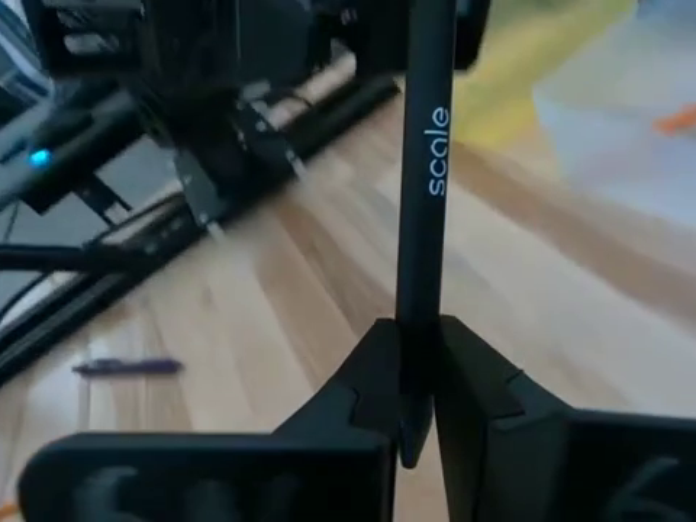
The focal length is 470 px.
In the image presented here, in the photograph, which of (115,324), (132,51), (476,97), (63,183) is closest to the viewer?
(132,51)

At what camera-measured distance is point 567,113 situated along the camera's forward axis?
275 millimetres

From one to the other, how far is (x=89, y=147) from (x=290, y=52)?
74.1 cm

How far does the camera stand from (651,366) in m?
0.221

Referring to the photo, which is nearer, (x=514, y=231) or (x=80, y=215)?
(x=514, y=231)

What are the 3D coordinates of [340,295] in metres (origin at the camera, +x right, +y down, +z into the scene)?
(-0.006, 0.026, 0.351)

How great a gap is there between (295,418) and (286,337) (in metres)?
0.288

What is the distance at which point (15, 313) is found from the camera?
0.558m

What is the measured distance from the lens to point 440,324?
3.92 inches

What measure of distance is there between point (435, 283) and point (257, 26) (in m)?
0.095

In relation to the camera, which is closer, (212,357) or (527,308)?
(527,308)

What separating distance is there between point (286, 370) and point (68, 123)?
0.646 metres

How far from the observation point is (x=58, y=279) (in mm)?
565

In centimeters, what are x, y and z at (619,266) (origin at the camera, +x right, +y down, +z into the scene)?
(15.4, 0.3, 26.2)

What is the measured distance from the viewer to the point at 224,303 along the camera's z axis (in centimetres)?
40.9

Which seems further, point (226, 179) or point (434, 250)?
point (226, 179)

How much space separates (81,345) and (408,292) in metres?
0.470

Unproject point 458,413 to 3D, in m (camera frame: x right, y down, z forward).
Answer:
(0.019, 0.026, 0.078)

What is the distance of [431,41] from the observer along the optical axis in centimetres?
9.0

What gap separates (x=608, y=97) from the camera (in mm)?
338

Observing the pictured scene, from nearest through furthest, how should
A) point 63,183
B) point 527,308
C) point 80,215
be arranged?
point 527,308 < point 63,183 < point 80,215

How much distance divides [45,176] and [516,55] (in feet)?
2.344

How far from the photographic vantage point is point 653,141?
0.232m
